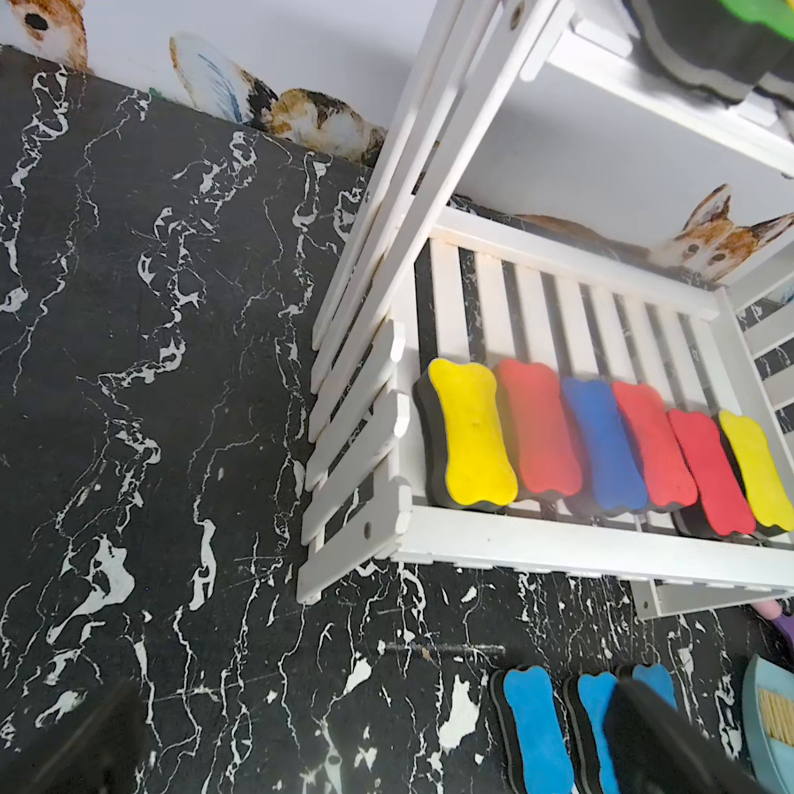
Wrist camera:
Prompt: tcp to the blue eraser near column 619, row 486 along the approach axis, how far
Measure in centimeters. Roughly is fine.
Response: 15

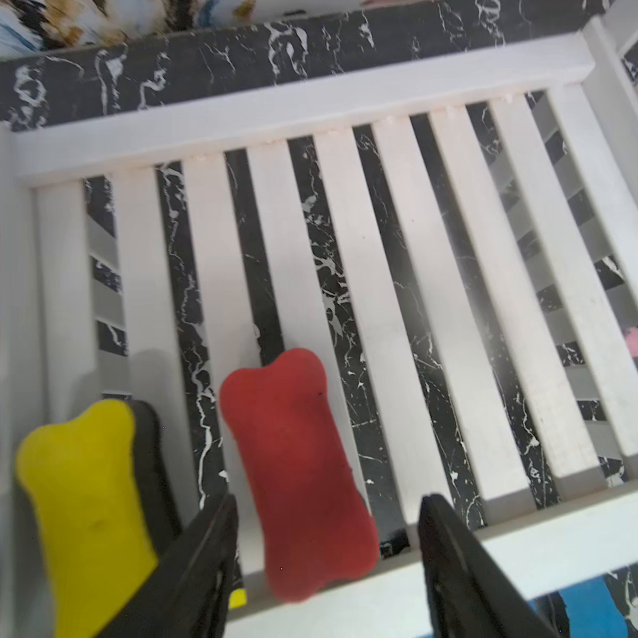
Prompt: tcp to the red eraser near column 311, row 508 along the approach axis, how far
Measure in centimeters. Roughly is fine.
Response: 1

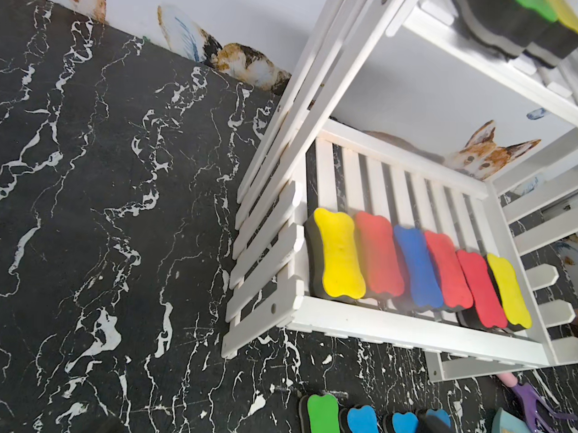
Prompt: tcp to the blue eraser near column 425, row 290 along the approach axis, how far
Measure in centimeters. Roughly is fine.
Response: 15

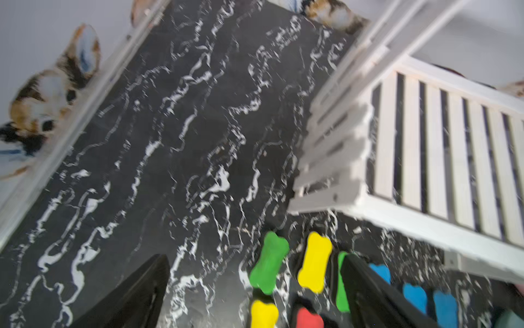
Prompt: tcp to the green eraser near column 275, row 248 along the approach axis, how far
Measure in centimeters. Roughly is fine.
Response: 12

